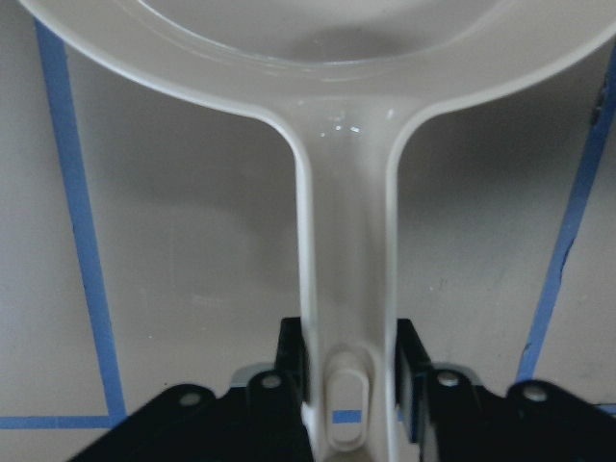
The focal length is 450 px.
Estimate how far from the lens the point at (x=360, y=99) is. Answer: about 146 mm
Work out how far the point at (x=567, y=34) is from the camera's viewpoint. Answer: about 143 mm
What's the depth of the point at (x=113, y=198) in this frame? Answer: about 205 mm
How far is the point at (x=172, y=52) from where the picture was taken? Answer: about 162 mm
